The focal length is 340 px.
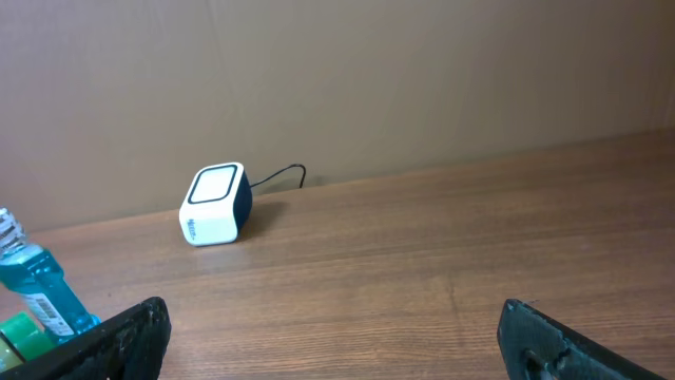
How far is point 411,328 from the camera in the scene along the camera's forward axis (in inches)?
12.31

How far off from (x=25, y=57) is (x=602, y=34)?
3.054 feet

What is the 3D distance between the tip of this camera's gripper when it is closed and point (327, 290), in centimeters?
29.7

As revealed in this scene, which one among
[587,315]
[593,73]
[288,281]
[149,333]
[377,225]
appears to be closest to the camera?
[149,333]

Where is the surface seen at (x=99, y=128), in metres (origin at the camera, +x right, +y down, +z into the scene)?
(-0.433, -0.112, 0.627)

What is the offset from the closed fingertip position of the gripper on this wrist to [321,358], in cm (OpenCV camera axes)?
(-1.1, 11.6, 20.9)

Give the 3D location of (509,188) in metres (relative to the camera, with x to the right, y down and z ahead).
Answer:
(0.257, -0.001, 0.498)

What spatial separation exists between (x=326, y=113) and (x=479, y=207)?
0.952 feet

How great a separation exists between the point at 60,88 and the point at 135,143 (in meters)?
0.149

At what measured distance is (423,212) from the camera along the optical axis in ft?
1.597

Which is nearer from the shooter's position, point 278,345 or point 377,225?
point 278,345

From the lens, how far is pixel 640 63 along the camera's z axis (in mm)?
525

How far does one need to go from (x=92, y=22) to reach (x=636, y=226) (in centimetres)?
80.3

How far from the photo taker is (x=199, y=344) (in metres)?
0.348

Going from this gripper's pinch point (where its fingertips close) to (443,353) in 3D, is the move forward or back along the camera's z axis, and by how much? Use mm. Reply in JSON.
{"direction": "forward", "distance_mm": 190}

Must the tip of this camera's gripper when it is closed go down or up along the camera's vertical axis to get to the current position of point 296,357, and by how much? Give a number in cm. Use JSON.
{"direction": "down", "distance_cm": 11.8}

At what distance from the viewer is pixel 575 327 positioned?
0.280 meters

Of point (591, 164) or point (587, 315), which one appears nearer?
point (587, 315)

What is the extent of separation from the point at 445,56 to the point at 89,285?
639 millimetres

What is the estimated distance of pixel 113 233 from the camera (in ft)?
2.104

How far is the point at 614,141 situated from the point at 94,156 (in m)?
0.932

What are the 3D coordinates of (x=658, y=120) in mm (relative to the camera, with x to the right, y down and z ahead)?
(537, -113, 562)

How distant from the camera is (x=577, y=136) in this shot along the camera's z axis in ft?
1.911

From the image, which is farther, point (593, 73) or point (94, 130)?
point (94, 130)

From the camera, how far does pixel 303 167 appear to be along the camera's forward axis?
63.9 centimetres

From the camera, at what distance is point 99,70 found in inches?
22.79

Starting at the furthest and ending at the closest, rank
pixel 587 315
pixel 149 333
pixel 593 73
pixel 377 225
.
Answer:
pixel 593 73 → pixel 377 225 → pixel 587 315 → pixel 149 333
